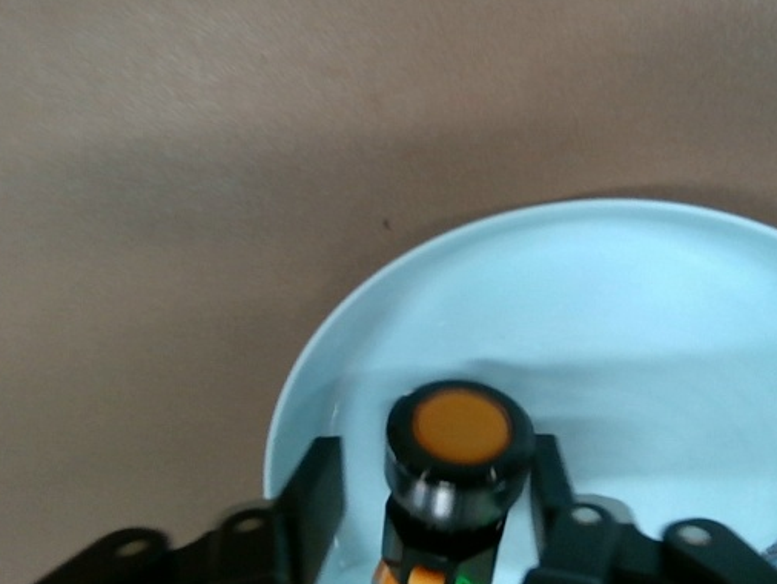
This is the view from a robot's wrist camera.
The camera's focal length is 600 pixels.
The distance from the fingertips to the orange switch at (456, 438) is 3.1 cm.
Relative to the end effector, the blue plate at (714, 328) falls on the right.
